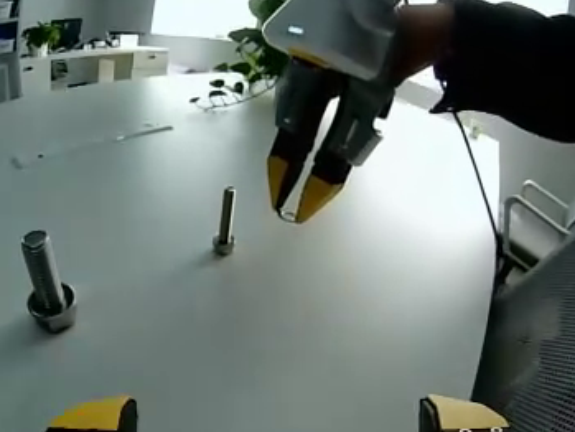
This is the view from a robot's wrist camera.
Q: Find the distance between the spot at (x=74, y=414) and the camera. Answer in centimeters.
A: 7.9 cm
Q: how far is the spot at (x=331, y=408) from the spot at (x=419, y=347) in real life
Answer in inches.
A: 3.9 in
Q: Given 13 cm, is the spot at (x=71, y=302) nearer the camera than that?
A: no
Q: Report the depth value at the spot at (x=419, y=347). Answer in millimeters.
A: 249 mm
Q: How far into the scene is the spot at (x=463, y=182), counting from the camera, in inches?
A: 27.8 in
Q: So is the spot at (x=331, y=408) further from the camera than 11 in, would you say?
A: no
